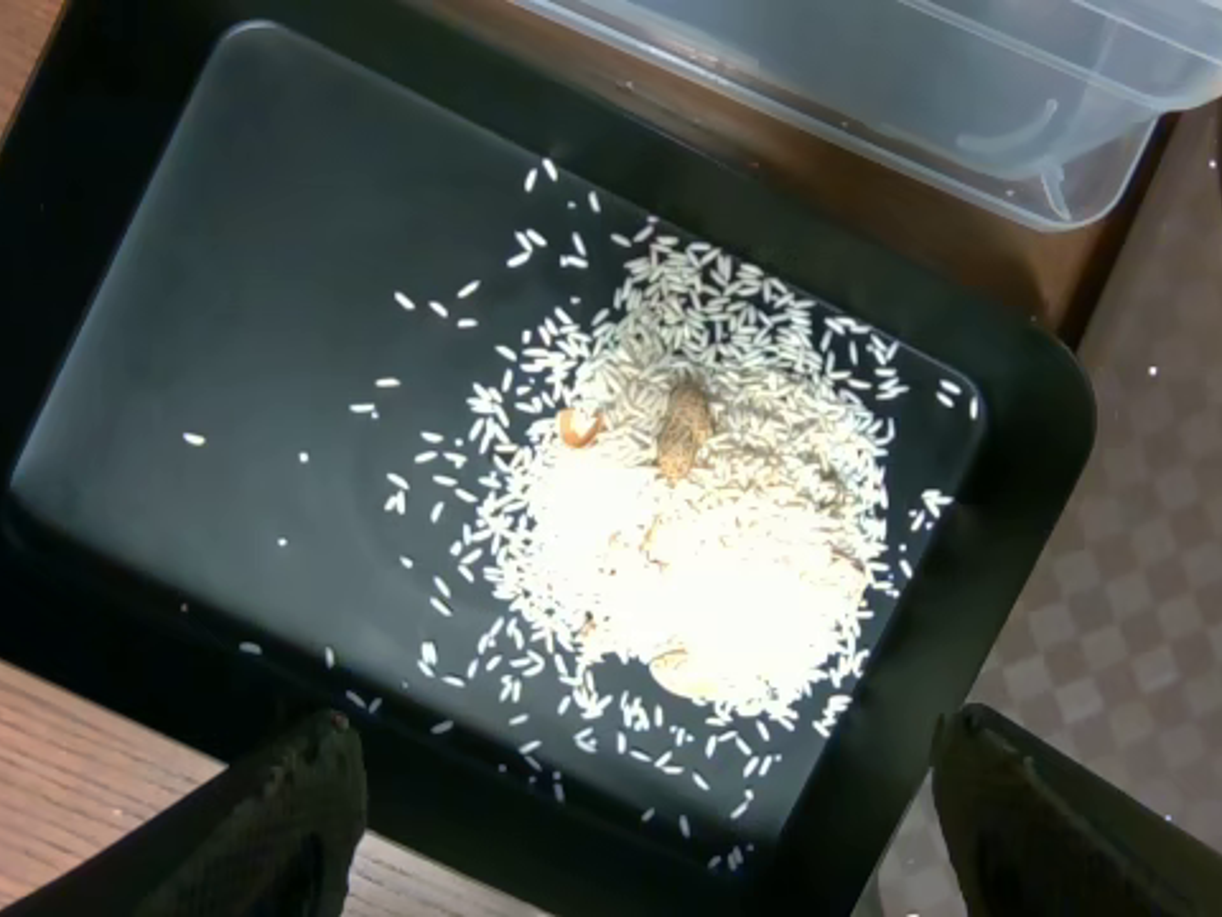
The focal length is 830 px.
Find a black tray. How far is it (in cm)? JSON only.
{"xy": [52, 569], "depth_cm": 23.6}
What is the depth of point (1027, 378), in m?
0.22
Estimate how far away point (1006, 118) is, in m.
0.23
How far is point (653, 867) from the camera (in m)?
0.24
